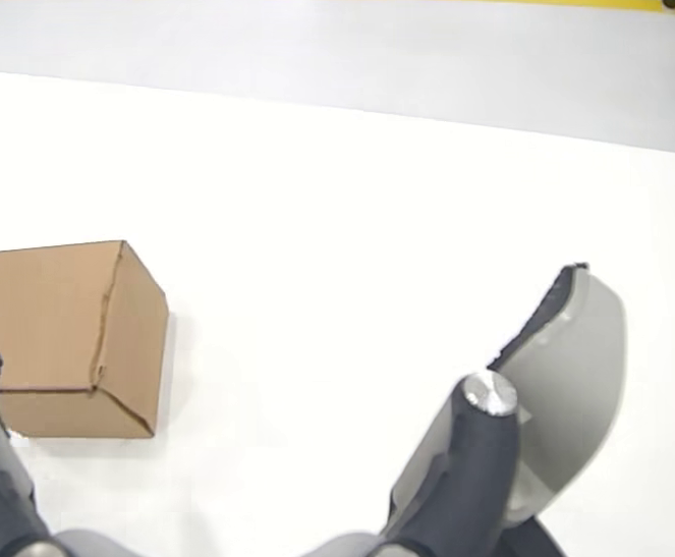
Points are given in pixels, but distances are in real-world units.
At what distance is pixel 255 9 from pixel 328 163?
1662 mm

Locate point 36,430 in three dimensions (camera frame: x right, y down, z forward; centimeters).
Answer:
(-16.8, 8.6, 25.0)

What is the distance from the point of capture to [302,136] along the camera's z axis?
1.308ft

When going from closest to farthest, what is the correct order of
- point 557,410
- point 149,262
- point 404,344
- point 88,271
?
point 557,410 → point 88,271 → point 404,344 → point 149,262

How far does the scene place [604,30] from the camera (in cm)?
152.8

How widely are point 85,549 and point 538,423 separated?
0.07 metres

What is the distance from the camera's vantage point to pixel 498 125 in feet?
4.28

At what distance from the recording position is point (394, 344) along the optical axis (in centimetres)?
29.9

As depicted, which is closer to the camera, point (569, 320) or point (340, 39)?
point (569, 320)

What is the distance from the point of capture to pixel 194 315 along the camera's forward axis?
12.27 inches

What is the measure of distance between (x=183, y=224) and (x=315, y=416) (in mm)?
174

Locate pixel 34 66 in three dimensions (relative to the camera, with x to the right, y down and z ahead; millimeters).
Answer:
(-1141, -806, 1601)

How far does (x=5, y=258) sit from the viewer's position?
24.6cm

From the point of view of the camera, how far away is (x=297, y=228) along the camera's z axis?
0.35 metres

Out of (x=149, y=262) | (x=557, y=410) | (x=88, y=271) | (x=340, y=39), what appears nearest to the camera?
(x=557, y=410)

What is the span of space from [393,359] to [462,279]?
71mm

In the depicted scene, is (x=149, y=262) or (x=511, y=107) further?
(x=511, y=107)

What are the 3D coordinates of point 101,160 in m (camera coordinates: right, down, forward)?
(-0.207, -0.104, 0.392)

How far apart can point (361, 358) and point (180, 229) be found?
165 mm

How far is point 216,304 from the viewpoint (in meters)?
0.32

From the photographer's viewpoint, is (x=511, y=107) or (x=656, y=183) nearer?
(x=656, y=183)

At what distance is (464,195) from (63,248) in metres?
0.27

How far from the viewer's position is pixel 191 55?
62.28 inches
